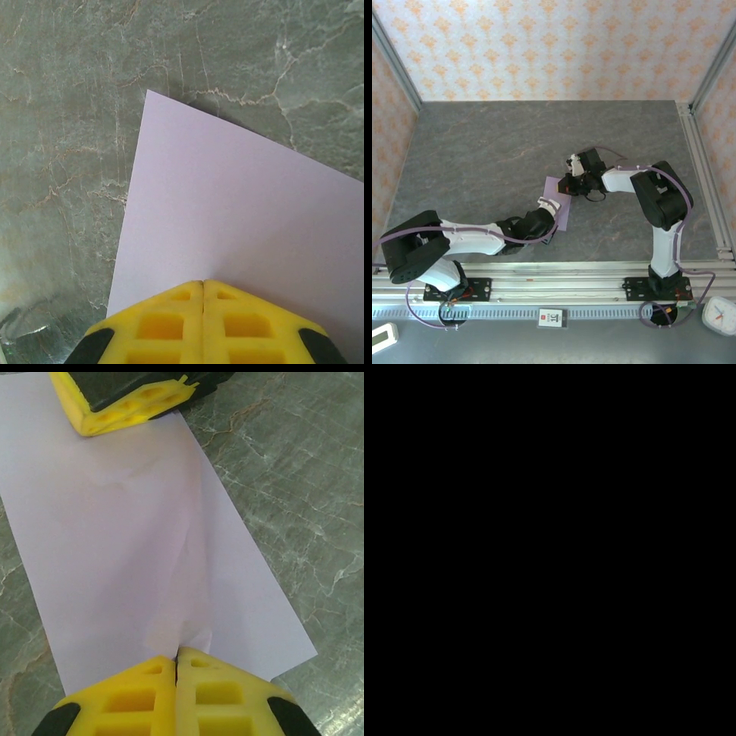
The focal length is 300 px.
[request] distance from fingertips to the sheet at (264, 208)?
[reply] Around 3.5 cm.
